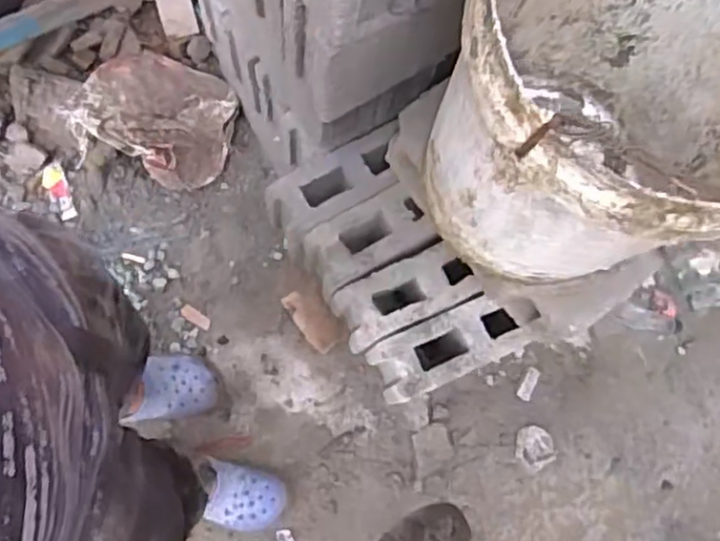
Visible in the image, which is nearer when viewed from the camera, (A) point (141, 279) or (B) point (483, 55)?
(B) point (483, 55)

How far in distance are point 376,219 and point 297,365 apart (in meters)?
0.435

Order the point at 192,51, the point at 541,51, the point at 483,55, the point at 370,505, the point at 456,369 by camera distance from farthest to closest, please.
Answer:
the point at 192,51, the point at 370,505, the point at 456,369, the point at 541,51, the point at 483,55

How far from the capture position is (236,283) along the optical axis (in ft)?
4.541

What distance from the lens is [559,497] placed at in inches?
53.61

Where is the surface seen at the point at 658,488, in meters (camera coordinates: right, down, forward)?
(0.572, 0.418, 1.369)

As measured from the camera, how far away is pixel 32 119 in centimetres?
132.3

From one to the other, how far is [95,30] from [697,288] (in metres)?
1.338

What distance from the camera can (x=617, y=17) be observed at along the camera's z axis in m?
0.736

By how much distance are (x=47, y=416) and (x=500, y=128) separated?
1.199 ft

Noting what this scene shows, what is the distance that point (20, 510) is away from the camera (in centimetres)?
31.1

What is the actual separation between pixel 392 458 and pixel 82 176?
82.4 centimetres

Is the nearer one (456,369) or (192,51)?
(456,369)

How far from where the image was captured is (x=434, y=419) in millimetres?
1360

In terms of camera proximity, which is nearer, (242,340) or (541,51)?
(541,51)

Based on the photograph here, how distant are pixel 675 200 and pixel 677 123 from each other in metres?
0.336

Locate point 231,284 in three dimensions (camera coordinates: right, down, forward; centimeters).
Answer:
(-26.2, 2.9, 138.2)

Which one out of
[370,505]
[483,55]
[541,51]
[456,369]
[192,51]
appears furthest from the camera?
[192,51]

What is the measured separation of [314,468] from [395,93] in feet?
2.390

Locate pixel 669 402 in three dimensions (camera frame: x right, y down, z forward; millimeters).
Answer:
(613, 261, 1410)

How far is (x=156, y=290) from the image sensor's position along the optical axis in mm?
1350

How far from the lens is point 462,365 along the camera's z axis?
101.5 cm

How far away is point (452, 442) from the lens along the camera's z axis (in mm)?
1369
